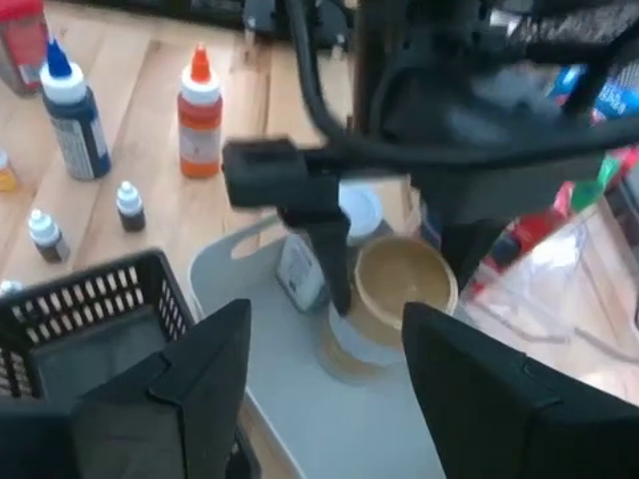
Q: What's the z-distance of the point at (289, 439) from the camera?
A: 28.0 centimeters
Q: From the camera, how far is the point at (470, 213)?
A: 15.6 centimeters
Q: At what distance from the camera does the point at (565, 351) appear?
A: 37.6 centimeters
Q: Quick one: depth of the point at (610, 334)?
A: 39.7 centimeters
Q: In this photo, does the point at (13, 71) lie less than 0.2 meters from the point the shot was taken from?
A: No
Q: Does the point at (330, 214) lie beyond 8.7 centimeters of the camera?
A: Yes
